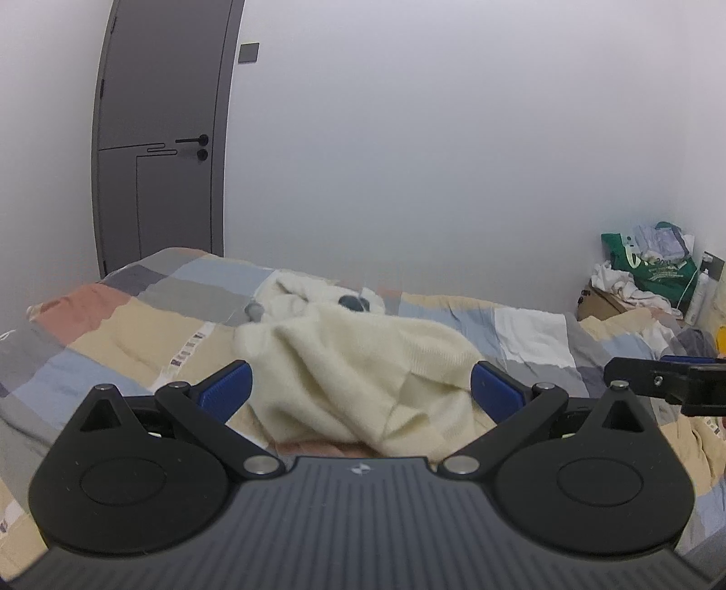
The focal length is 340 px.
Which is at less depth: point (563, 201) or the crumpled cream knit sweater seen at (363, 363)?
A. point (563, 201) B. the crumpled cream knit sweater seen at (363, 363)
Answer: B
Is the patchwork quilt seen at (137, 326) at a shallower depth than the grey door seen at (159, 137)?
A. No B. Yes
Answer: B
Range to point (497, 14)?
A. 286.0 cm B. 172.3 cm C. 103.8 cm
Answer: C
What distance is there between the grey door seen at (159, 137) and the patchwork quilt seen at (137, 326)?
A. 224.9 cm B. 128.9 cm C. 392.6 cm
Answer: B
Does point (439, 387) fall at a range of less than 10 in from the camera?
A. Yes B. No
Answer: B
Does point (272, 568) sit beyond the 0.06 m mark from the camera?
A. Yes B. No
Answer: B
